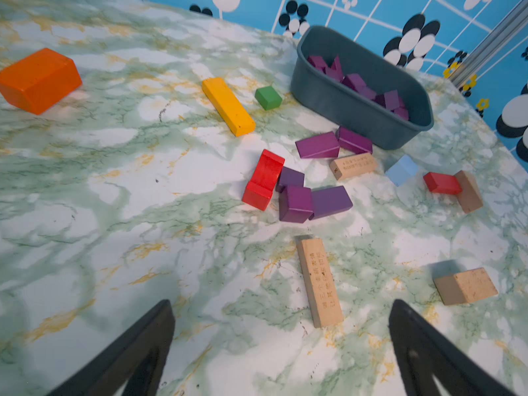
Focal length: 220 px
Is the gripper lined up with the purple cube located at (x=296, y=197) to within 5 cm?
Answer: yes
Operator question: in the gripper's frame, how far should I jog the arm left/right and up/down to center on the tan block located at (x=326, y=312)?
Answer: 4.6 cm to the right, 10.2 cm down
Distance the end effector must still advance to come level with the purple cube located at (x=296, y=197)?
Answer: 14.8 cm
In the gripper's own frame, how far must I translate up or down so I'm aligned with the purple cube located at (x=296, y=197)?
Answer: 3.1 cm down
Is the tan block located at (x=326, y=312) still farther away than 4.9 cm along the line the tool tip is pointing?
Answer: yes
